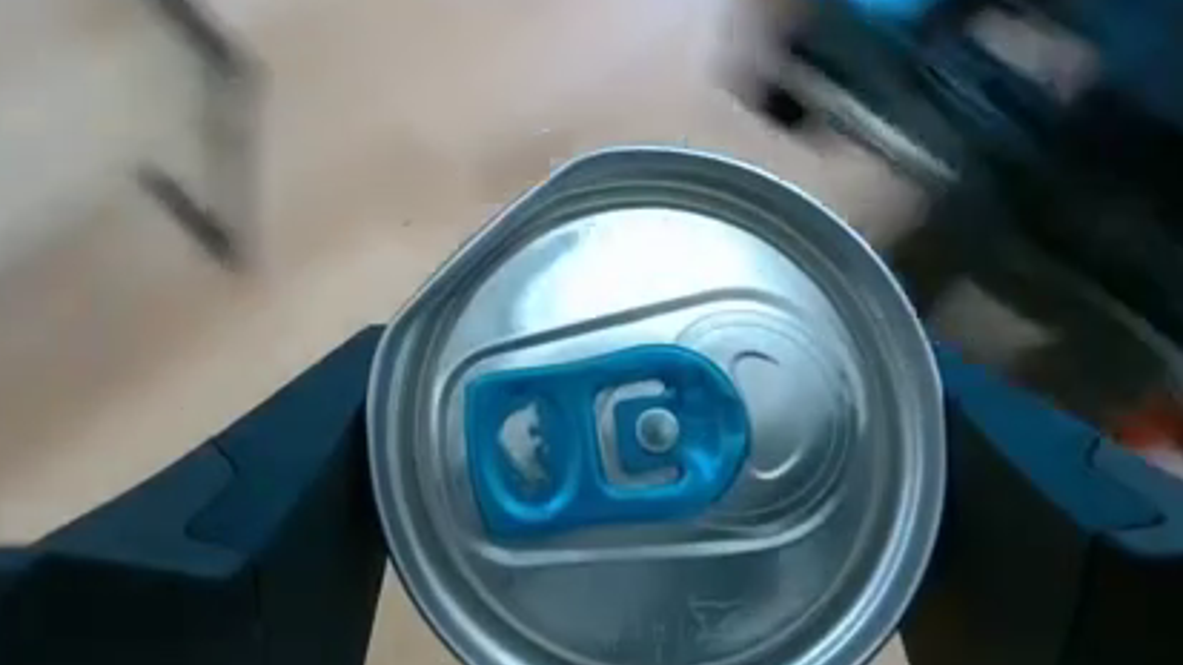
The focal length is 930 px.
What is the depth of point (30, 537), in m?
0.391
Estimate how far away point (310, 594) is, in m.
0.072
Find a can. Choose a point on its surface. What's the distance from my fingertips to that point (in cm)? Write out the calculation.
Where the fingertips would meet: at (598, 364), depth ≈ 11.0 cm
Can: at (660, 394), depth ≈ 8.2 cm
Ahead = object depth - fingertip depth = 8.2 - 11.0 = -2.8 cm
Right of the fingertips ≈ 0.3 cm
Down from the fingertips ≈ -0.2 cm
Distance = √(ahead² + right² + down²) = √((-2.8)² + 0.3² + (-0.2)²) = 2.8 cm
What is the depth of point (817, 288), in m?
0.087
